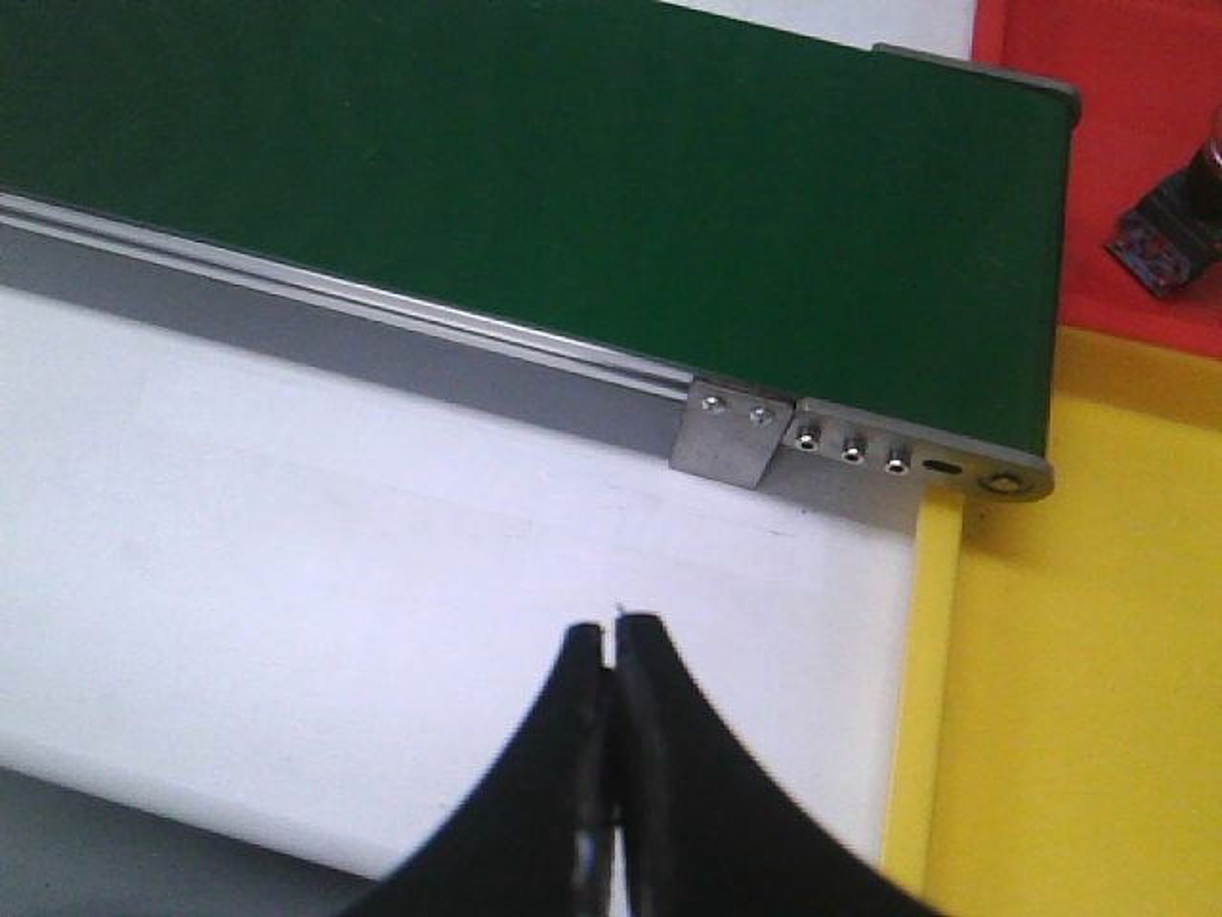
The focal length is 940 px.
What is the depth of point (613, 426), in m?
0.362
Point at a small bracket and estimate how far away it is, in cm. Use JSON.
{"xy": [732, 430], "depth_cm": 31.4}
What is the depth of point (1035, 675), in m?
0.326
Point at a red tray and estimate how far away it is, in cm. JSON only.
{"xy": [1142, 58], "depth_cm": 45.2}
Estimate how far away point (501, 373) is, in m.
0.370
